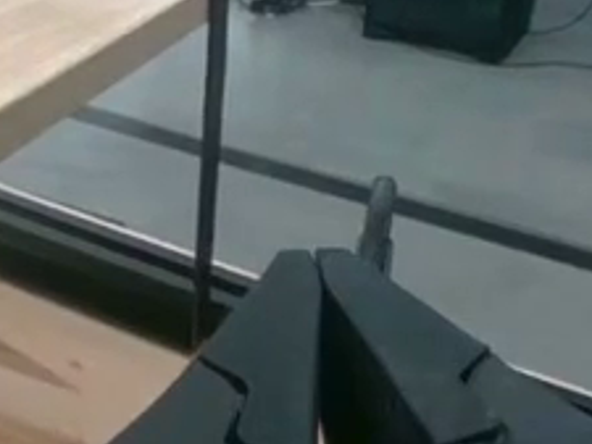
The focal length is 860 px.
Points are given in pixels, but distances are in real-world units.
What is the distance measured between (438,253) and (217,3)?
5.220ft

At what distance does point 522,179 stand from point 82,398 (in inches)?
73.88

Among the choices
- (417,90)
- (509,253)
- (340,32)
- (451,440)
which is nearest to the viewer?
(451,440)

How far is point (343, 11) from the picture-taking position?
2.939 meters

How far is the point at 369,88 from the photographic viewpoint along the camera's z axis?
2.457 metres

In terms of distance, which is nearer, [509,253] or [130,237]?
[130,237]

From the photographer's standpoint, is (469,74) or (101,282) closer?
(101,282)

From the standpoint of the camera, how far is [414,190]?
200.6 centimetres

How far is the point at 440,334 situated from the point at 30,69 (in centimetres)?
13.4

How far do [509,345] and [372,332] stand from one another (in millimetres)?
1550

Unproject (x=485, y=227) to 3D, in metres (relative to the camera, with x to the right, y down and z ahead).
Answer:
(0.404, 0.007, 1.897)

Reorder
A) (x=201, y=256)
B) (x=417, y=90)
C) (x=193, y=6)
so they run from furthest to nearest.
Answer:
(x=417, y=90)
(x=201, y=256)
(x=193, y=6)

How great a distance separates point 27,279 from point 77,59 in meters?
0.176

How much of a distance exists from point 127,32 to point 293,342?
14.8 cm

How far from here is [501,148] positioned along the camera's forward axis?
7.190 ft

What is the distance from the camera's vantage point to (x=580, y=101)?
245.7 centimetres

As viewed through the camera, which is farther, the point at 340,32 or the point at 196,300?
the point at 340,32

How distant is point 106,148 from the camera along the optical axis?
6.963 feet

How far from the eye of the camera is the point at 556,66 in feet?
8.682

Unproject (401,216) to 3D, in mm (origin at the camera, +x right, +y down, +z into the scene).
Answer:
(225, -16, 1904)

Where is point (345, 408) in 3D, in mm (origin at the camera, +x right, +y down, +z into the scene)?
(5, 18, 89)

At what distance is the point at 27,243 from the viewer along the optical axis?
350 mm

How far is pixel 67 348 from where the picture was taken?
0.322 m
